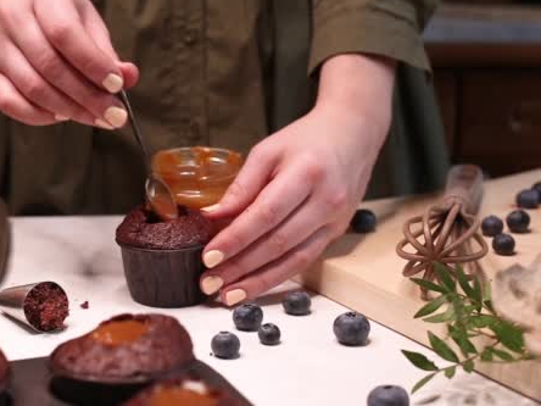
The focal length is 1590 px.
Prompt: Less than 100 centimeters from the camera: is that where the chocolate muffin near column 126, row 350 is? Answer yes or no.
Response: yes

